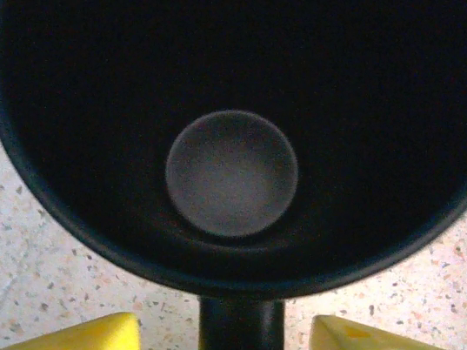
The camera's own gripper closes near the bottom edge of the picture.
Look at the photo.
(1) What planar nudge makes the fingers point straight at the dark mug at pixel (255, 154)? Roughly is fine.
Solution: 0.01 m to the right, then 0.03 m up
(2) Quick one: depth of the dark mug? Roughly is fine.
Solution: 0.15 m
